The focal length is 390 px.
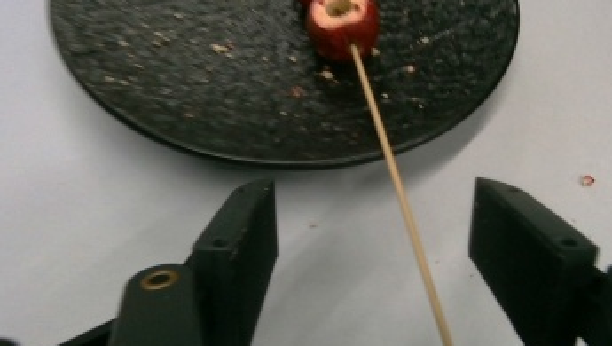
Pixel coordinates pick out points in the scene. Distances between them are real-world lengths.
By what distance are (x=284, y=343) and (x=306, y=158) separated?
0.062 metres

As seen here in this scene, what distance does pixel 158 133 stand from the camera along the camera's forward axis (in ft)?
0.448

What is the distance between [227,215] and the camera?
81 millimetres

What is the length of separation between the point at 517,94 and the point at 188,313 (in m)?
0.178

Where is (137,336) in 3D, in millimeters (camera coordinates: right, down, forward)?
(-23, 23, 54)

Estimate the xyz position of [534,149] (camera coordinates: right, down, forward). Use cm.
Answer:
(10.1, -1.0, 16.4)

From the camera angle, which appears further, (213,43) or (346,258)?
(213,43)

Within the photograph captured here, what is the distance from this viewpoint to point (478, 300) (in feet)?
0.437

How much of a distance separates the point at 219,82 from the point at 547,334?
141 mm

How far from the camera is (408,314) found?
131 mm

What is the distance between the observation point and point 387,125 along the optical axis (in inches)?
5.76

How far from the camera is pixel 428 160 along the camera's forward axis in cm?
16.1

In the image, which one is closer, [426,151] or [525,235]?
[525,235]

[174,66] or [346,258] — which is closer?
[346,258]

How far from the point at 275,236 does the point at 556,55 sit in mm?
180

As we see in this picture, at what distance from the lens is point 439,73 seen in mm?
162

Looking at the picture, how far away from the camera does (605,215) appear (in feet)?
0.487
